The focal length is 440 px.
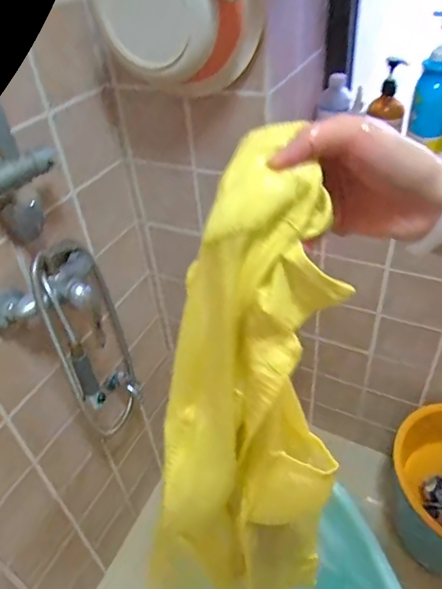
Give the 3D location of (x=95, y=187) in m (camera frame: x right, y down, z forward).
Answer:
(-0.253, -0.216, 0.860)

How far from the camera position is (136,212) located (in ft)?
3.18

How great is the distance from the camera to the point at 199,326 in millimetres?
322

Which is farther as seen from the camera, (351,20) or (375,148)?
(351,20)

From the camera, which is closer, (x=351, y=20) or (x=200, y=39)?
(x=200, y=39)

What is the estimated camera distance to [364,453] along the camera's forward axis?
152.5 cm

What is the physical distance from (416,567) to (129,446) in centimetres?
84.7

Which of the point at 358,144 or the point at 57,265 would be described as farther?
the point at 57,265

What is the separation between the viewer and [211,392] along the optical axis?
35.8 cm

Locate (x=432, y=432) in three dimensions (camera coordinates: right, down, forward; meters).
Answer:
(0.564, 0.363, 1.223)

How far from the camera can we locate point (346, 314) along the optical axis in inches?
46.09

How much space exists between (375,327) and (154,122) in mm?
759

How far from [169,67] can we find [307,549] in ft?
2.34

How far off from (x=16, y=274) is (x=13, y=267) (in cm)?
1.2

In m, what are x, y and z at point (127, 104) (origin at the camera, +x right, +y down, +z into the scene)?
(-0.176, -0.358, 0.794)

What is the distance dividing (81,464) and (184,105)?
86.0cm

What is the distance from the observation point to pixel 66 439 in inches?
40.02

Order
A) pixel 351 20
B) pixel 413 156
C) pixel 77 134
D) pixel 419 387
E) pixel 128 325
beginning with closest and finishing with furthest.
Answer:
pixel 413 156 → pixel 77 134 → pixel 351 20 → pixel 128 325 → pixel 419 387

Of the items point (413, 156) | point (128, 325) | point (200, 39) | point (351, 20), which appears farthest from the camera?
point (128, 325)

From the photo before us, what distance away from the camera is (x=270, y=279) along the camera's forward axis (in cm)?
27.8

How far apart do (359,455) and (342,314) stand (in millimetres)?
618

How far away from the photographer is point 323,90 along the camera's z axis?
0.87 metres

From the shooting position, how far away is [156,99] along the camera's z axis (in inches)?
29.53
